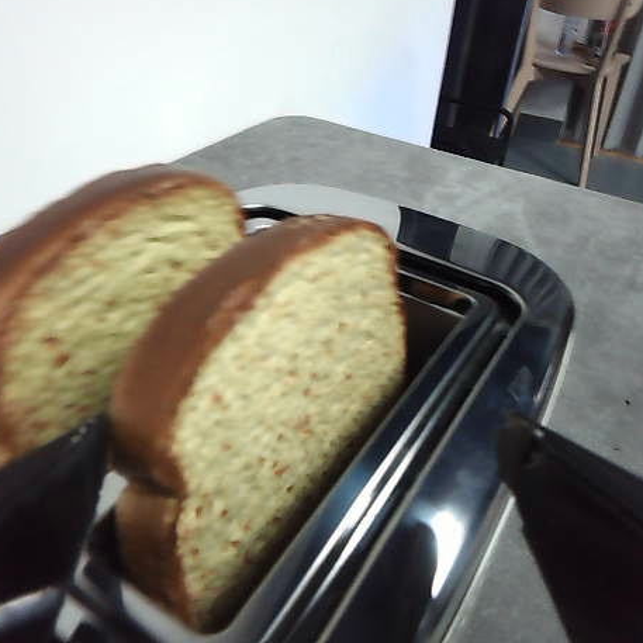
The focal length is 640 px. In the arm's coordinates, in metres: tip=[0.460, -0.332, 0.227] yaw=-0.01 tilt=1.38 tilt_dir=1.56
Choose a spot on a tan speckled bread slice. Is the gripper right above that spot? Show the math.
Tan speckled bread slice: pixel (262, 374)
Where the gripper would land: (303, 513)
Offset right in the picture ~ -0.010 m
Offset up in the picture ~ 0.017 m
Picture right, in the arm's axes = (cos(yaw), sin(yaw)) = (cos(-0.01), sin(-0.01)) = (1.000, -0.010)
Picture up, in the arm's axes = (-sin(yaw), cos(yaw)) = (0.010, 1.000)
Move = offset right * picture right + offset up * picture up = -0.010 * (1.000, -0.010) + 0.017 * (0.010, 1.000) = (-0.010, 0.017) m
Target = tip + move = (0.460, -0.332) + (-0.010, 0.017) = (0.450, -0.315) m
Distance to move = sqrt((-0.010)**2 + 0.017**2) = 0.01972 m
Lined up (within 0.02 m)? 0.01972 < 0.02, so yes
